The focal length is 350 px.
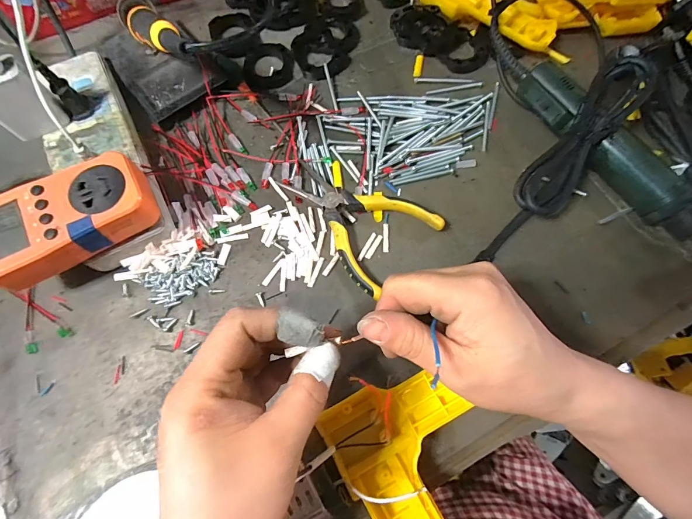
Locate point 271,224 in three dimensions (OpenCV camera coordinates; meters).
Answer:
(-0.070, -0.032, 0.327)

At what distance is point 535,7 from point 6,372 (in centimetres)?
63.3

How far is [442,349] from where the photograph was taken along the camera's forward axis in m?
0.167

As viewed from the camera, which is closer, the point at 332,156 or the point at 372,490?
the point at 372,490

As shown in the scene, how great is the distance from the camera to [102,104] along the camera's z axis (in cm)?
33.6

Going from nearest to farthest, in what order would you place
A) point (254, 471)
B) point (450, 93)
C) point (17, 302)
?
point (254, 471) → point (17, 302) → point (450, 93)

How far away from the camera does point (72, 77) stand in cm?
35.2

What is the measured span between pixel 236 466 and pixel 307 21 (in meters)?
0.452

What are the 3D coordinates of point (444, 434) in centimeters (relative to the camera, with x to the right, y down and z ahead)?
(7.7, 13.7, 27.5)

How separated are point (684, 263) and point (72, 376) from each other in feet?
1.770

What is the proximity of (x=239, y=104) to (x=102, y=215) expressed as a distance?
0.636ft

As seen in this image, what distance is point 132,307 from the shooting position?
0.997ft

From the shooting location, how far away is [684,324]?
30.9 cm

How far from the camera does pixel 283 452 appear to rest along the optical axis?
14.7cm

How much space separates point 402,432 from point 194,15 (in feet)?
1.634

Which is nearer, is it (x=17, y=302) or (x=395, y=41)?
(x=17, y=302)

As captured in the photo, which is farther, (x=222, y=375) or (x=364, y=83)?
(x=364, y=83)

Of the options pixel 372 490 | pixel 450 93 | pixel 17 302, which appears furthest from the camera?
pixel 450 93

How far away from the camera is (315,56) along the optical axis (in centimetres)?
40.2

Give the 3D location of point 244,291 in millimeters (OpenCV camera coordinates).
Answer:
(-90, 29, 310)

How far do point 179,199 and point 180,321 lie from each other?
116mm

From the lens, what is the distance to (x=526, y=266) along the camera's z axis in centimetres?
32.2

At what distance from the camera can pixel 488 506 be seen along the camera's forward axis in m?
0.323
